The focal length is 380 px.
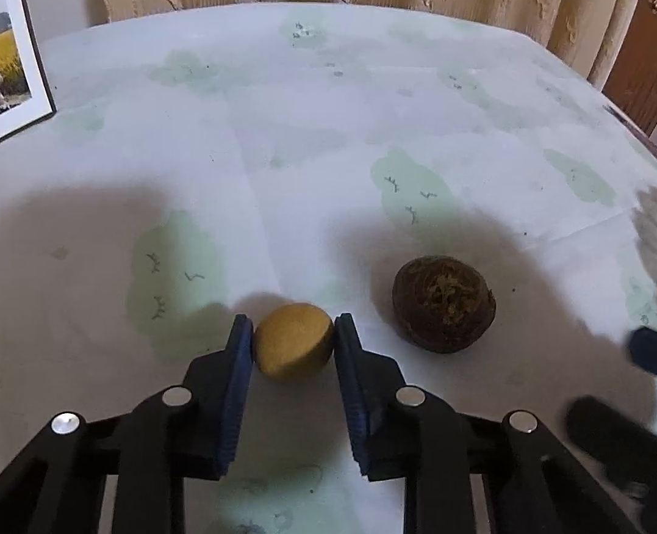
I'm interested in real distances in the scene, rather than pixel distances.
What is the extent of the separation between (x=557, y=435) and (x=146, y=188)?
0.22 m

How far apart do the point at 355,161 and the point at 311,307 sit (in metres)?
0.10

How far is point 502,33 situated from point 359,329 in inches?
18.82

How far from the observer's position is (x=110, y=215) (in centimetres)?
15.6

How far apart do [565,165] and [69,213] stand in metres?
0.32

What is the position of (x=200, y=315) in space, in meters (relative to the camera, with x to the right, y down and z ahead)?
(-0.048, 0.019, 0.137)

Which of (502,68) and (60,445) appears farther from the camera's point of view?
(502,68)

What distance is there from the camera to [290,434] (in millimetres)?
117

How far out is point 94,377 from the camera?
0.11 metres

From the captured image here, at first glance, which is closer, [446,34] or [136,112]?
[136,112]

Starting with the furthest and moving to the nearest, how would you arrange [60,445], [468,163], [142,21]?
[142,21], [468,163], [60,445]

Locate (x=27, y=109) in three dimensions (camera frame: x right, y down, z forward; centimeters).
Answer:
(-20.8, -10.5, 18.1)

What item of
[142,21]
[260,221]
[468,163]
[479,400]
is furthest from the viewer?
[142,21]

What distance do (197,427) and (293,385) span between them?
55mm

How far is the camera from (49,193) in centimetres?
15.9

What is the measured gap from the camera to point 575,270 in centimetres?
17.4

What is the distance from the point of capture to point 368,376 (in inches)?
3.62

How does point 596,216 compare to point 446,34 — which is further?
point 446,34

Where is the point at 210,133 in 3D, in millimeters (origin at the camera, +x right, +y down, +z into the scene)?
(-67, -76, 198)

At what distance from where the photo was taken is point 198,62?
0.804ft

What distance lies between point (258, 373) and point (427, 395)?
65 mm

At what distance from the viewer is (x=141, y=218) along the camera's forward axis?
0.16m

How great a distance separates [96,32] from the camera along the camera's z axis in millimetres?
235
